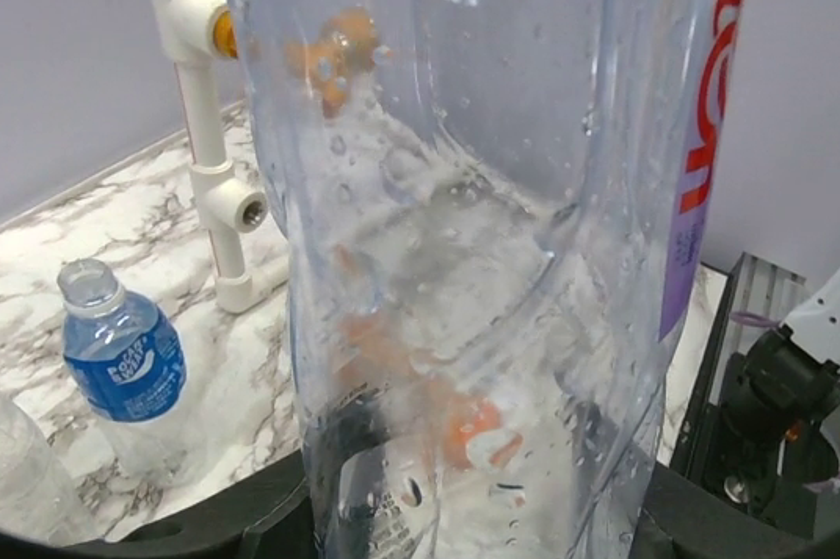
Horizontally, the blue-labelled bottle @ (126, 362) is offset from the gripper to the left.
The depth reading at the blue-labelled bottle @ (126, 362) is 37.3 centimeters.
